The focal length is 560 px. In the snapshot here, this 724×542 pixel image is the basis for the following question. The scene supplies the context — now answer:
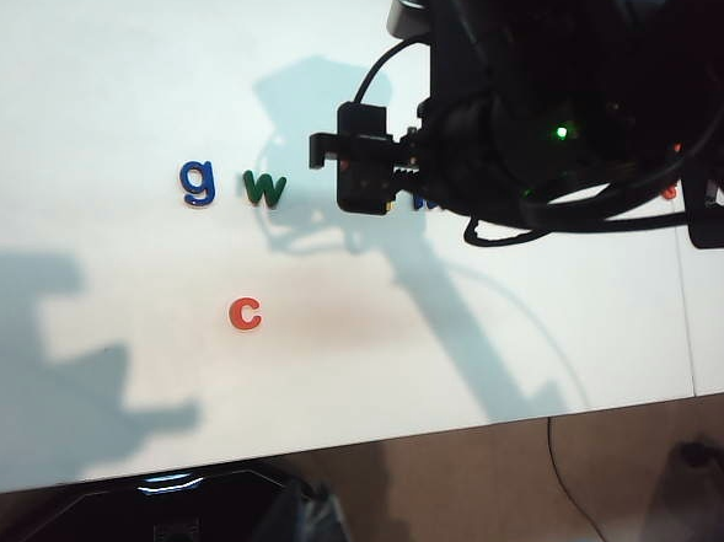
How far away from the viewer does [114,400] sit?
368 mm

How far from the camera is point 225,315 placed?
404 millimetres

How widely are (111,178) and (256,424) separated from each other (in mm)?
200

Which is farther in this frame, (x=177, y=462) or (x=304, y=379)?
(x=304, y=379)

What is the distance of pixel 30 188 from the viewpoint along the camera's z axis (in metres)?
0.365

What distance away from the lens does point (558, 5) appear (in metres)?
0.190

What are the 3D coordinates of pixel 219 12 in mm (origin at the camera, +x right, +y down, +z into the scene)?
(-110, -199, 434)

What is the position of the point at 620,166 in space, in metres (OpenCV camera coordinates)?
(0.091, -0.037, 0.198)

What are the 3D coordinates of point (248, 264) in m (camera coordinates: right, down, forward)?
(-0.084, -0.005, 0.416)

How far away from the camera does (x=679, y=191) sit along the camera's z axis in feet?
2.033

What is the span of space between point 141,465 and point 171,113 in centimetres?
24.6

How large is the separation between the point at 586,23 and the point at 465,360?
0.335 m

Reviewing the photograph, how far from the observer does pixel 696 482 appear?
4.799ft

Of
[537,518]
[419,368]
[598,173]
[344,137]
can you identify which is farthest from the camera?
[537,518]

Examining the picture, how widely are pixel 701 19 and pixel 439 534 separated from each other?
1160mm

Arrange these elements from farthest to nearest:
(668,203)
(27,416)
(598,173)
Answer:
(668,203) > (27,416) > (598,173)

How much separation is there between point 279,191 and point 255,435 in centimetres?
18.3

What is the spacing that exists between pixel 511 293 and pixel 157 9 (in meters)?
0.371

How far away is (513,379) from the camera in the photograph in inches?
19.69

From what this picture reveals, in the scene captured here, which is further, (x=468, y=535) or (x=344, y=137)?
(x=468, y=535)

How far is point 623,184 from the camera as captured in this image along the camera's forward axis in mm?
191

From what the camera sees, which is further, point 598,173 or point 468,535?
point 468,535

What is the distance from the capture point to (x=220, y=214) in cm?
41.3
